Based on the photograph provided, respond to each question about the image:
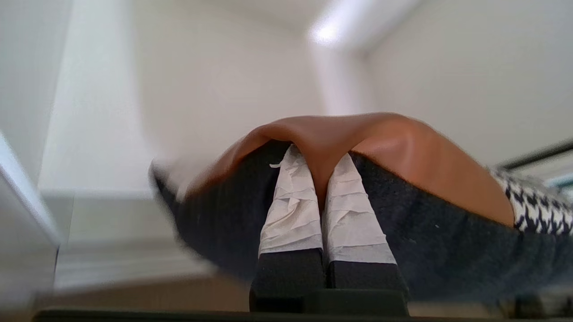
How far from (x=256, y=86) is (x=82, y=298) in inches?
27.68

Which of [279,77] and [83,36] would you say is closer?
[83,36]

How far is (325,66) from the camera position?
2.701ft

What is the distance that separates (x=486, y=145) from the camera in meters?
0.574

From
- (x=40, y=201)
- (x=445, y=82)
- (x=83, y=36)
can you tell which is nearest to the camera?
(x=40, y=201)

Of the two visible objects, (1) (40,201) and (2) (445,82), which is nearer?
(1) (40,201)

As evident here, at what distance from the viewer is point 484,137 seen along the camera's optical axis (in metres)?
0.580

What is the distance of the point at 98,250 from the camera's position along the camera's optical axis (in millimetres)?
747

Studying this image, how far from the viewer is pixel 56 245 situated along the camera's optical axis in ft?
2.095

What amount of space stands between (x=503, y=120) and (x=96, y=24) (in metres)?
0.768

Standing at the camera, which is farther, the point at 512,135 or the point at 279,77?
the point at 279,77

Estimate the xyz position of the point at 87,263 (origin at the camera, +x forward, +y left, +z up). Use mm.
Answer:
(727, 501, -247)

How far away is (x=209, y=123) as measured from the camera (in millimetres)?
539

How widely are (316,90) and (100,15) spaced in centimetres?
47.5

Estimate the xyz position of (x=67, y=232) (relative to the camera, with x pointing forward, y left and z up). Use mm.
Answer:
(676, 511, -157)

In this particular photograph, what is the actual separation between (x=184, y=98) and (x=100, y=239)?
0.485 m

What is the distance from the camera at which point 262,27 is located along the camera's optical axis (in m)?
0.754

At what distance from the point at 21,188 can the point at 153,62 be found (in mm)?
315

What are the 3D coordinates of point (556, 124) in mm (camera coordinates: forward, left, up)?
(485, -445, 66)

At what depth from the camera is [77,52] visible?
470mm

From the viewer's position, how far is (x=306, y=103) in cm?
70.7

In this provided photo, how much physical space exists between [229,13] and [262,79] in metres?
0.199

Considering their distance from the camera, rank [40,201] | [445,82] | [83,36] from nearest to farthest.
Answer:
1. [40,201]
2. [83,36]
3. [445,82]
